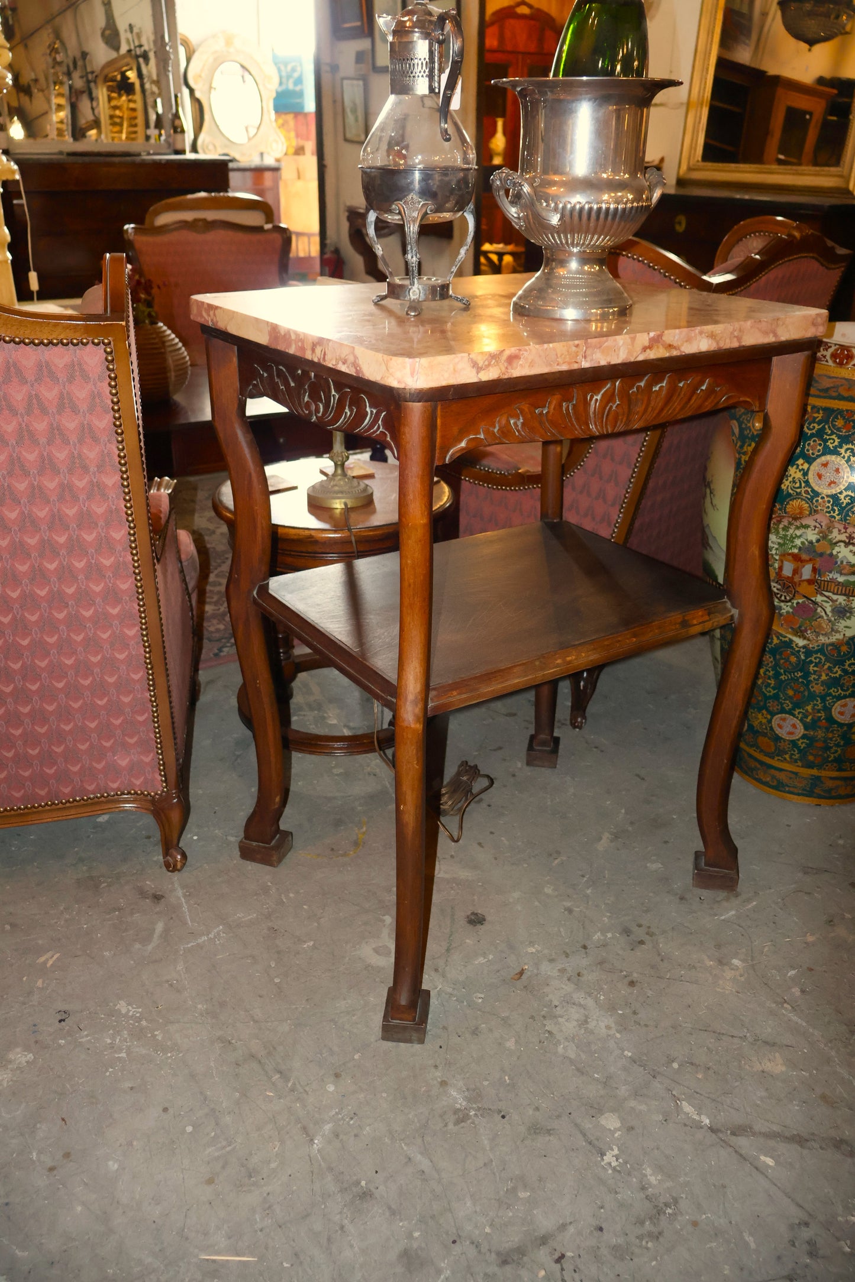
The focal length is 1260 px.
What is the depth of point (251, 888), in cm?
179.8
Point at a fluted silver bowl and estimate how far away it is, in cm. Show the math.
Position in the image: (578, 188)
Opposite edges: (565, 319), (591, 75)
Size in pixels = sqrt((591 - 565)^2 + (319 - 75)^2) = 245 px
Physical size ≈ 27.9 cm
Distance from the camera = focal length * physical size / size in pixels = 1260 * 27.9 / 245 = 143.5 cm
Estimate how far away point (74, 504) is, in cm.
157.3
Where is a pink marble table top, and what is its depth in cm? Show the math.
Position in the image: (489, 332)
Opposite edges: (191, 311), (822, 332)
Size in pixels = sqrt((822 - 191)^2 + (332 - 311)^2) = 631 px
Physical size ≈ 71.0 cm
Distance from the camera = focal length * physical size / size in pixels = 1260 * 71.0 / 631 = 141.8 cm
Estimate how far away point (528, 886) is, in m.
1.808
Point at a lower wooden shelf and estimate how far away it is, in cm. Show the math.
Position in the image: (497, 613)
Opposite edges: (271, 617), (725, 598)
Size in pixels = sqrt((725 - 271)^2 + (617 - 598)^2) = 454 px
Physical size ≈ 59.5 cm
Distance from the camera = focal length * physical size / size in pixels = 1260 * 59.5 / 454 = 165.1 cm
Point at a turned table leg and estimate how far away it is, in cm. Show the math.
Position in the image: (412, 719)
Opposite edges: (406, 1037), (417, 407)
Size in pixels = sqrt((417 - 406)^2 + (1037 - 407)^2) = 630 px
Physical size ≈ 70.7 cm
Distance from the camera = focal length * physical size / size in pixels = 1260 * 70.7 / 630 = 141.4 cm
